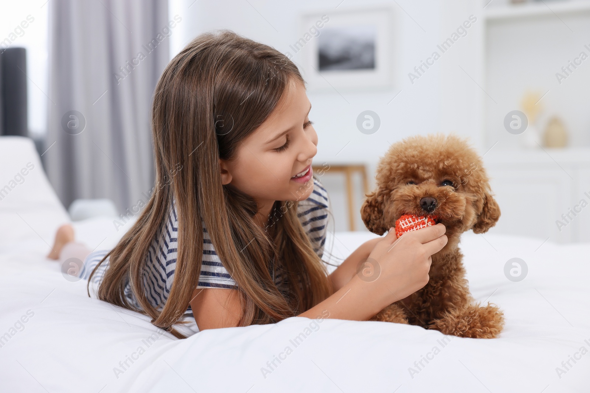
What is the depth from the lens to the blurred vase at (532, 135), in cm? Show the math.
Edges: (531, 125), (531, 148)
Real size across the line of sight ≈ 17.2 cm
Size in the image = 148 − 125 = 23 px
Focal length ≈ 450 px
Distance = focal length × real size / size in the image = 450 × 17.2 / 23 = 336.5 cm
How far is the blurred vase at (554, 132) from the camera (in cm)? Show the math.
Edges: (555, 116), (555, 147)
Real size across the line of sight ≈ 22.6 cm
Size in the image = 147 − 116 = 31 px
Distance = focal length × real size / size in the image = 450 × 22.6 / 31 = 328.1 cm
